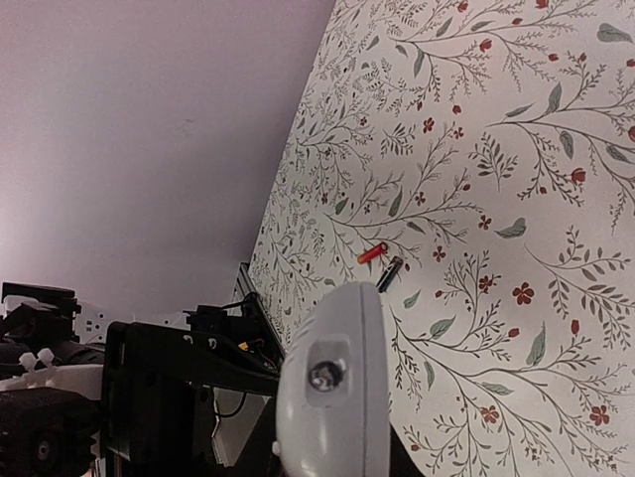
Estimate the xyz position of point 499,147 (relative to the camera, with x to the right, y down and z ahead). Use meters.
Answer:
(0.150, -0.075, 0.249)

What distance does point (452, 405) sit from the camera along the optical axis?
9.66 inches

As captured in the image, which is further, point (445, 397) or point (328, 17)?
point (328, 17)

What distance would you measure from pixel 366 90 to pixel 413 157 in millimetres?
159

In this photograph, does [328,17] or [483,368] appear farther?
[328,17]

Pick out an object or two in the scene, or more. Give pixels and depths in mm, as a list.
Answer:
- black battery (390, 272): 338 mm
- red battery (371, 254): 371 mm
- remote (332, 397): 59 mm

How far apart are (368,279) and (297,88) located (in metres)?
0.496

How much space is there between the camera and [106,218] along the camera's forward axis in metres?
0.631

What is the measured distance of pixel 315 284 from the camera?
1.573ft

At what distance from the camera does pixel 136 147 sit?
1.991ft

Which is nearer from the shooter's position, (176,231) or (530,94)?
(530,94)

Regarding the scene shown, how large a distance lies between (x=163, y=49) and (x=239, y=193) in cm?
35.5

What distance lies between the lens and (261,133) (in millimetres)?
701

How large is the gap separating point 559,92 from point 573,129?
3.5cm

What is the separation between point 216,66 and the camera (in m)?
0.609

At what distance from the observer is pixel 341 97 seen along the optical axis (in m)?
0.503

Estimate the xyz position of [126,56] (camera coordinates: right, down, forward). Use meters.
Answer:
(-0.378, -0.355, 0.526)

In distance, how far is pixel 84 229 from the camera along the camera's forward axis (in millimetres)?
617
